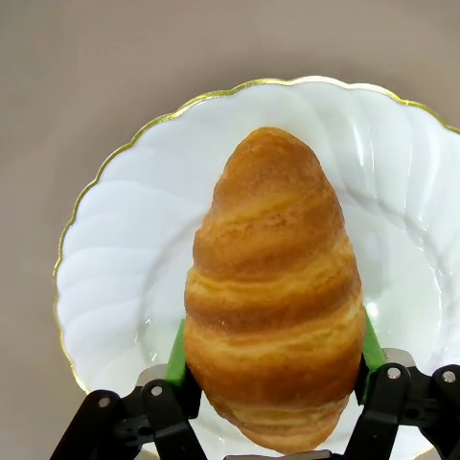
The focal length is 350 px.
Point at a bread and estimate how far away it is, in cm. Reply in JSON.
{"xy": [270, 288], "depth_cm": 9.5}
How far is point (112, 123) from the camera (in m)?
0.125
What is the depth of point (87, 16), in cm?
11.0
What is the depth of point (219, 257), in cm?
9.9
